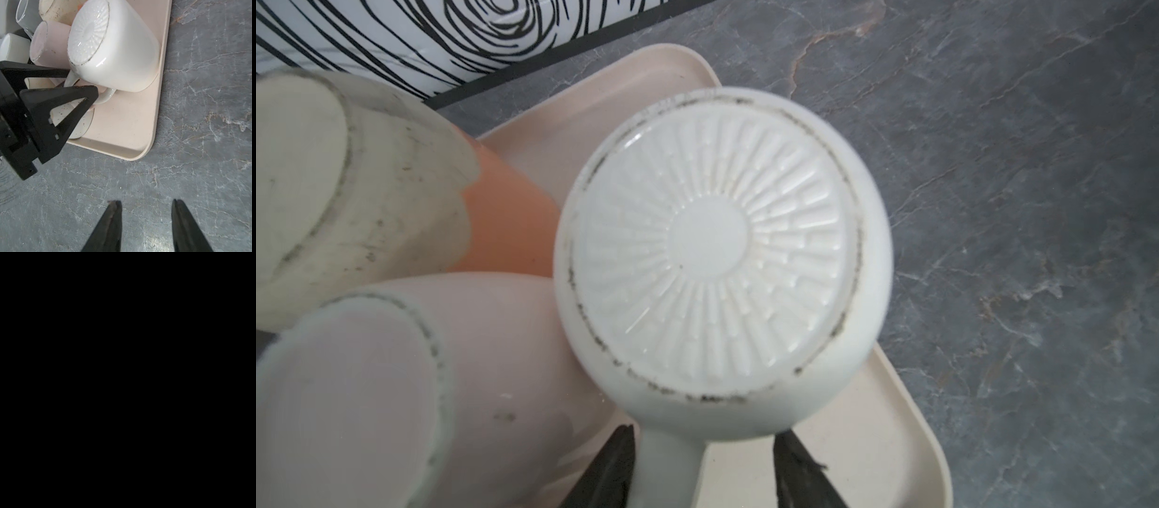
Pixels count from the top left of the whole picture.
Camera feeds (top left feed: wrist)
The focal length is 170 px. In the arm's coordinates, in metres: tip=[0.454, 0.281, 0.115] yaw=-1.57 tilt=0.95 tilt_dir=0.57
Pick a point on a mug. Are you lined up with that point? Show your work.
Mug: pixel (118, 46)
Where the gripper would land, going straight down: (205, 188)
Gap right in the image ≈ -0.042 m
Gap up in the image ≈ 0.121 m
Image right, in the arm's axes = (cos(yaw), sin(yaw)) = (cos(-1.57), sin(-1.57)) = (0.001, -1.000)
Image up, in the arm's axes = (-sin(yaw), cos(yaw)) = (1.000, 0.001)
Move = gap right × image right + gap up × image up = -0.042 × (0.001, -1.000) + 0.121 × (1.000, 0.001) = (0.121, 0.042) m
Target = tip + move = (0.454, 0.281) + (0.121, 0.042) = (0.575, 0.323) m
Distance to move = √(0.121² + 0.042²) = 0.128 m
Lined up (within 0.02 m)? 0.128 ≥ 0.02, so no
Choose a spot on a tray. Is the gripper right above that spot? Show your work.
Tray: pixel (126, 121)
Where the gripper would land, going straight down: (205, 188)
Gap right in the image ≈ -0.102 m
Gap up in the image ≈ 0.076 m
Image right, in the arm's axes = (cos(yaw), sin(yaw)) = (cos(-1.57), sin(-1.57)) = (0.001, -1.000)
Image up, in the arm's axes = (-sin(yaw), cos(yaw)) = (1.000, 0.001)
Move = gap right × image right + gap up × image up = -0.102 × (0.001, -1.000) + 0.076 × (1.000, 0.001) = (0.076, 0.102) m
Target = tip + move = (0.454, 0.281) + (0.076, 0.102) = (0.530, 0.383) m
Distance to move = √(0.076² + 0.102²) = 0.127 m
Lined up (within 0.02 m)? 0.127 ≥ 0.02, so no
